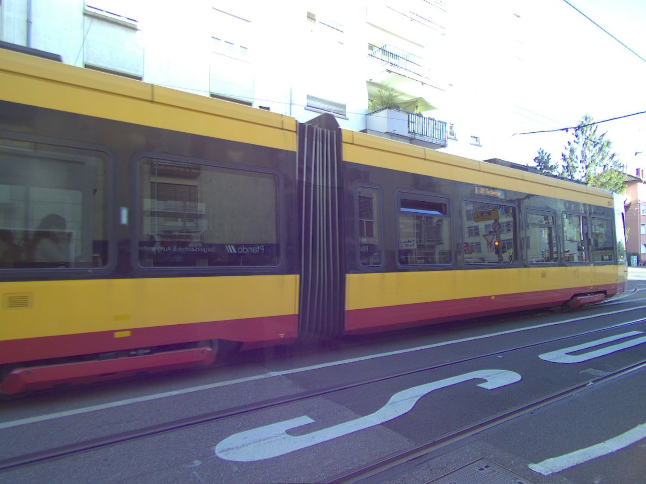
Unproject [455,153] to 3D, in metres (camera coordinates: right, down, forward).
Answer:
(2.49, -1.60, 7.66)

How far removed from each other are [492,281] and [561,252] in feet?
10.2

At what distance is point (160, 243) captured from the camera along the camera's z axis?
4.27 m

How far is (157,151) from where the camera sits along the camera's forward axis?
4283 millimetres

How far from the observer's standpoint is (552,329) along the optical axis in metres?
7.97

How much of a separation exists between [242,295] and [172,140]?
1.92 meters

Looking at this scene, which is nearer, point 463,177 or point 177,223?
point 177,223

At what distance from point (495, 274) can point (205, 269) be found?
242 inches

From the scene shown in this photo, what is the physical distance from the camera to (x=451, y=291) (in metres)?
7.40

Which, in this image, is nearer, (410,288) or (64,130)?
(64,130)

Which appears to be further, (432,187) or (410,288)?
(432,187)

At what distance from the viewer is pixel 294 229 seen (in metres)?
5.66

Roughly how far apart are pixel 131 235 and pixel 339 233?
338 centimetres

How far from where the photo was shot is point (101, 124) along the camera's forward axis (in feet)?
12.9

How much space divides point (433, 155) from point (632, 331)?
4970 millimetres

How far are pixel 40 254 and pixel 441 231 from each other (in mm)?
9355

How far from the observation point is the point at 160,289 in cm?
423

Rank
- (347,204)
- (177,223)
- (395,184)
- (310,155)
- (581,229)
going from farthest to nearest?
(581,229)
(395,184)
(347,204)
(310,155)
(177,223)

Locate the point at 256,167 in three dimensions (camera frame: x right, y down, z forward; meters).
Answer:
(-0.85, -0.92, 5.07)

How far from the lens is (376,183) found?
20.9 feet

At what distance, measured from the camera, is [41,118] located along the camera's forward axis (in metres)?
3.61

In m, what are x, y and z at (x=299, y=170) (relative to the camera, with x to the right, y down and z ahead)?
(-0.33, -0.95, 5.49)

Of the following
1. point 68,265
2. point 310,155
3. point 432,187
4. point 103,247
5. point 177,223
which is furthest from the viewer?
point 432,187
